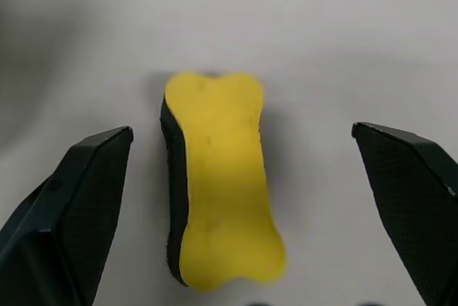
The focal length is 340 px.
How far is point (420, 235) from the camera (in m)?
0.07
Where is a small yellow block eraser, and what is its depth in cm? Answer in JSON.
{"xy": [219, 175], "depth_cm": 10.7}
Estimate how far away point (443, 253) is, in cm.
6.5
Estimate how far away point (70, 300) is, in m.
0.07
